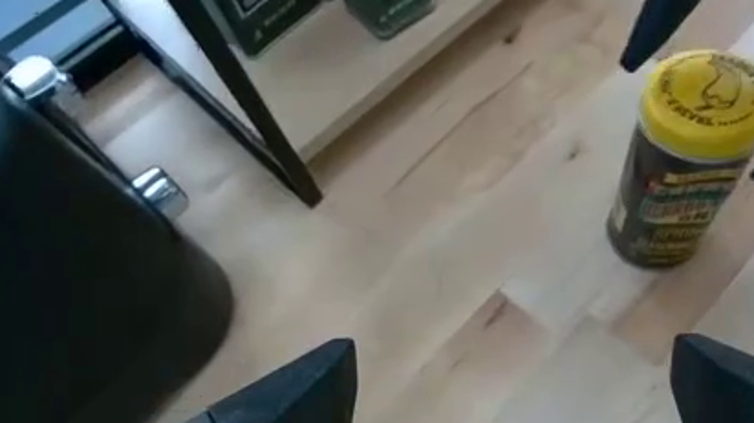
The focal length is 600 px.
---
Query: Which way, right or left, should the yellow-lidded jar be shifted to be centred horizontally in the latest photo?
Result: left
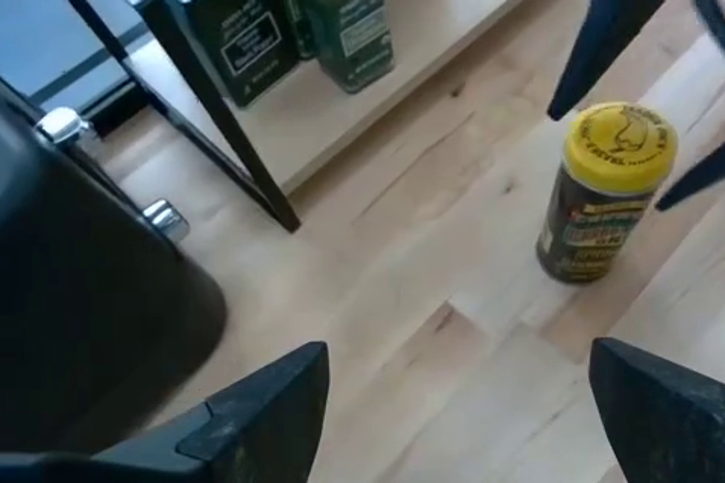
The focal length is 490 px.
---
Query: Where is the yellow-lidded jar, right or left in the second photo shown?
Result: right
